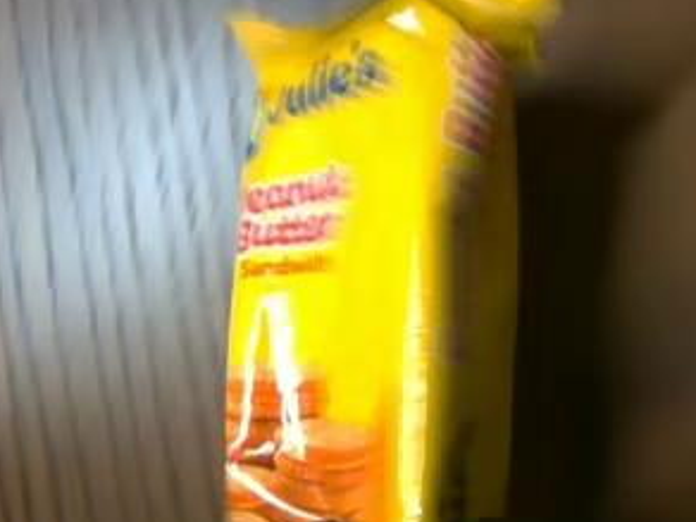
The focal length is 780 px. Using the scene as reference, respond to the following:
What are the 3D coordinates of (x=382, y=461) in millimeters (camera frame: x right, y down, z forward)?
(4, 23, 89)

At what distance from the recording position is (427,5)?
89 millimetres

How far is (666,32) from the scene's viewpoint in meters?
0.126

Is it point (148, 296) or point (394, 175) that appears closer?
point (394, 175)

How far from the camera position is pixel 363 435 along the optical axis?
0.091m

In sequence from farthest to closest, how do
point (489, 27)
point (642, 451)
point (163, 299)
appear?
point (163, 299) > point (642, 451) > point (489, 27)

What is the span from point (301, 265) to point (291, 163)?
0.013 m

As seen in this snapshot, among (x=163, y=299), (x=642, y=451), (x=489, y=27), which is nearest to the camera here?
(x=489, y=27)

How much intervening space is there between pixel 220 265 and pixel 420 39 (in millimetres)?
72

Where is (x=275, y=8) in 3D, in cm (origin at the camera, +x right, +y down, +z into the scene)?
(-1.3, -4.6, 14.4)

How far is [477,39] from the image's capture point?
88mm

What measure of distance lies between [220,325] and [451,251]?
7.2 centimetres

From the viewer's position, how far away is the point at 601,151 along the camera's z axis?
129 mm

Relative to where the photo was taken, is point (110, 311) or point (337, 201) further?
point (110, 311)

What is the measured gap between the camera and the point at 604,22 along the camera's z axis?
129mm

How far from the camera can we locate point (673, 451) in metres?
0.127

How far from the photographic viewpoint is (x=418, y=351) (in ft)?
0.286

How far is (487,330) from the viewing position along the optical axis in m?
0.095

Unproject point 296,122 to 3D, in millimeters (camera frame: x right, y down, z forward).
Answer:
(-6, -18, 101)

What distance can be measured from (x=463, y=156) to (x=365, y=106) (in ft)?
0.046

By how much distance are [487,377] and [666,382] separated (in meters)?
0.049

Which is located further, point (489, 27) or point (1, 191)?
point (1, 191)
